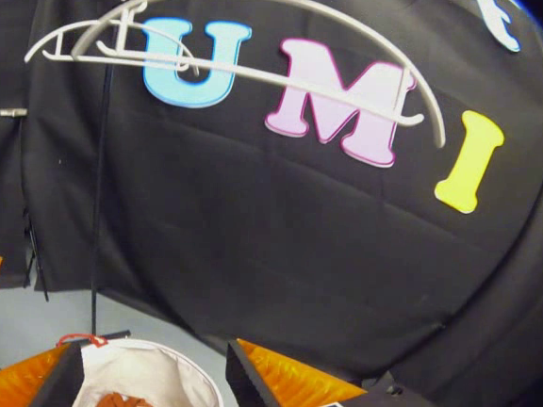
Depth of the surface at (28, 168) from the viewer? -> 86.6 cm
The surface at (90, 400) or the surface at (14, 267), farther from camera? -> The surface at (14, 267)
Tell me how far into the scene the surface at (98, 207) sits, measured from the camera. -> 68.8 cm
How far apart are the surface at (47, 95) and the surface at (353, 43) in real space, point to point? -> 101.1 cm
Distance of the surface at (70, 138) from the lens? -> 86.9 cm
